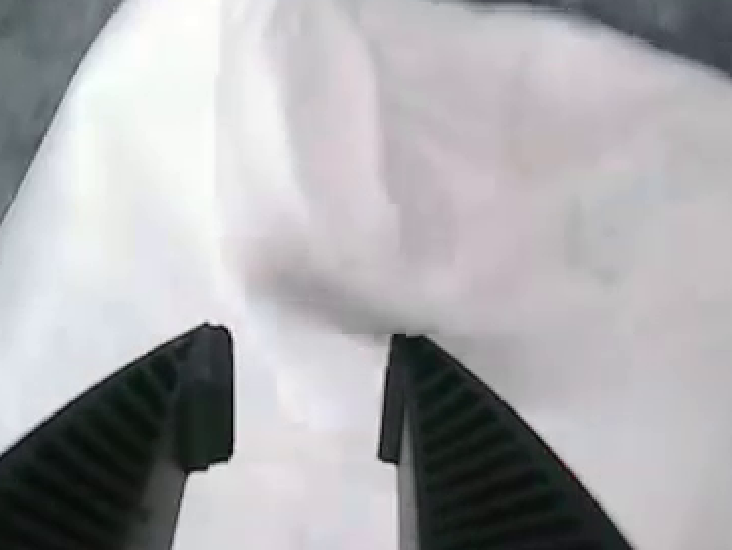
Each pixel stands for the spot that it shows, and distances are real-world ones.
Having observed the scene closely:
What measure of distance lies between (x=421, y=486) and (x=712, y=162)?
11.4cm

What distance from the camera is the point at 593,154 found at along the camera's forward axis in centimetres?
18.2

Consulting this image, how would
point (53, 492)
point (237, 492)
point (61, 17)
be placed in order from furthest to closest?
point (237, 492) > point (61, 17) > point (53, 492)

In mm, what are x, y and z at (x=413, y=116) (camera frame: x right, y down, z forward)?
(9, -31, 175)

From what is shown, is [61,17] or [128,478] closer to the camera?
[128,478]

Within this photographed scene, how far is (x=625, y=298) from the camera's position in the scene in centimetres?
19.3

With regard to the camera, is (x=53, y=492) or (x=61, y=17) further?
(x=61, y=17)

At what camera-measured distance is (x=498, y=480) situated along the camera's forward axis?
0.102 m

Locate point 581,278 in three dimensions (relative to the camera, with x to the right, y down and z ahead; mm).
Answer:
(44, 0, 191)

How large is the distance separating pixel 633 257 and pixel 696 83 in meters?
0.037

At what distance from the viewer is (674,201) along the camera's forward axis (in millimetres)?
188

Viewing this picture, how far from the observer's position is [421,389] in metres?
0.119

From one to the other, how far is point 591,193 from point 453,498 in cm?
10.2

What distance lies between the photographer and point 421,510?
98 millimetres

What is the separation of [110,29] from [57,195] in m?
0.035

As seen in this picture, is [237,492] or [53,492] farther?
[237,492]

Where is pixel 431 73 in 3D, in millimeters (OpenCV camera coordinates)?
(13, -39, 176)

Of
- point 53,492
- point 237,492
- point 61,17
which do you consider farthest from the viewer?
point 237,492

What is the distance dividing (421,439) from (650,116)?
0.100 metres

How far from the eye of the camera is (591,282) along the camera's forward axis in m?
0.191

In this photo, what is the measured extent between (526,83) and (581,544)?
10.6 centimetres

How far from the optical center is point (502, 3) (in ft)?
0.591

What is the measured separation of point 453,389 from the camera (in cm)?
11.9
